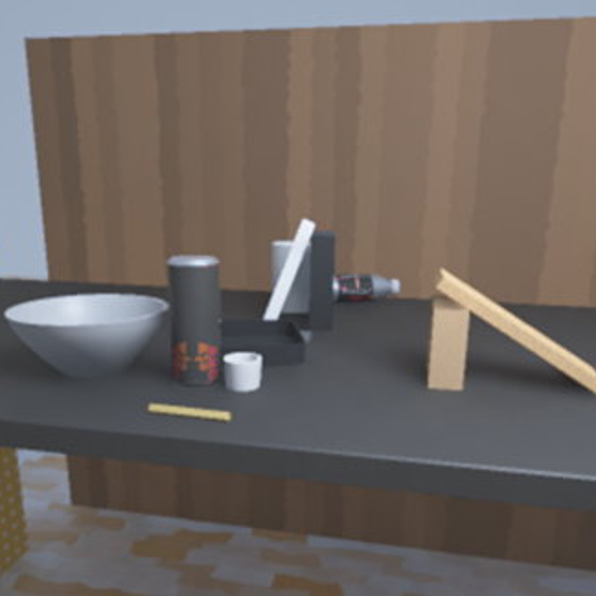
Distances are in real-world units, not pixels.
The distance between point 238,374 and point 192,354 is 5.3 centimeters.
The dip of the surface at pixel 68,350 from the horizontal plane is 54°.
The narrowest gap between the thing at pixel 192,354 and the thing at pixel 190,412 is 7.1 centimeters.
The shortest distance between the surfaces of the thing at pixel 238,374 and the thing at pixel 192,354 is 0.8 centimeters.
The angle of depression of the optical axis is 10°.
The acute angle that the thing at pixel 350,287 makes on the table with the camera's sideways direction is 15°.
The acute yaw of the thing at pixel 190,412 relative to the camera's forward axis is 76°.
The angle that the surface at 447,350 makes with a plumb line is 0°.
